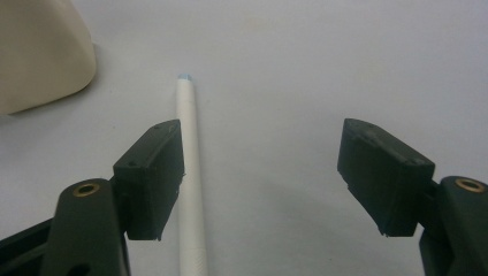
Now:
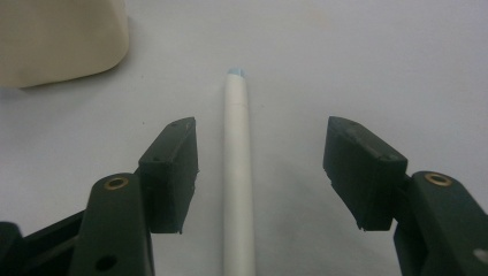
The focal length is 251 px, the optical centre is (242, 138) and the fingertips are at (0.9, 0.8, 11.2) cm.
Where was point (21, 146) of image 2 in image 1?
[15, 160]
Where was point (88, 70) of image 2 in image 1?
[64, 92]
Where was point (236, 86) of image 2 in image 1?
[184, 89]
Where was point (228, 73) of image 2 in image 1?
[178, 78]
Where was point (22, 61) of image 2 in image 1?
[9, 91]
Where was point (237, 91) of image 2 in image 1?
[185, 93]
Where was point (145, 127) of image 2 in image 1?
[116, 133]
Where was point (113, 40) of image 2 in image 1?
[81, 65]
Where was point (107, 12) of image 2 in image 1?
[73, 43]
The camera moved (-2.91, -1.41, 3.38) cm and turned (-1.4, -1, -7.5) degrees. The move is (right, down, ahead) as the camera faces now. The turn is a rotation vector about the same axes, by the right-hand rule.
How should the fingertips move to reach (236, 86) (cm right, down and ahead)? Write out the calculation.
Same point in image 1: (184, 89)
Lens distortion: small
Without the rotation = (184, 89) rotated by (1.4, 1, 7.5) degrees = (196, 76)
Shift in x = 196 − 236 = -40 px
Pixels from centre = 196 − 242 = -46 px
Depth = (focal length × move right − pixels from centre × move ahead) / shift = (251 × (-2.91) − (-46) × 3.38) / (-40) = (-730.41 − (-155.48)) / (-40) = -574.93 / (-40) = 14.4 cm
Right of the camera = (x − centre x) × depth / focal length = (236 − 242) × 14.4 / 251 = -0.3 cm
Down from the camera = (y − centre y) × depth / focal length = (86 − 138) × 14.4 / 251 = -3.0 cm
From the fingertips = (right, down, depth) − fingertips = (-0.3, -3.0, 14.4) − (0.9, 0.8, 11.2) = (-1.2, -3.8, 3.2) cm
Would the fingertips close on that exact spot? no
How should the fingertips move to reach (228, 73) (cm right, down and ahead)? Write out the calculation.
Same point in image 1: (178, 78)
Lens distortion: small
Without the rotation = (178, 78) rotated by (1.4, 1, 7.5) degrees = (191, 64)
Shift in x = 191 − 228 = -37 px
Pixels from centre = 191 − 242 = -51 px
Depth = (focal length × move right − pixels from centre × move ahead) / shift = (251 × (-2.91) − (-51) × 3.38) / (-37) = (-730.41 − (-172.38)) / (-37) = -558.03 / (-37) = 15.1 cm
Right of the camera = (x − centre x) × depth / focal length = (228 − 242) × 15.1 / 251 = -0.8 cm
Down from the camera = (y − centre y) × depth / focal length = (73 − 138) × 15.1 / 251 = -3.9 cm
From the fingertips = (right, down, depth) − fingertips = (-0.8, -3.9, 15.1) − (0.9, 0.8, 11.2) = (-1.7, -4.7, 3.9) cm
Would the fingertips close on that exact spot? no
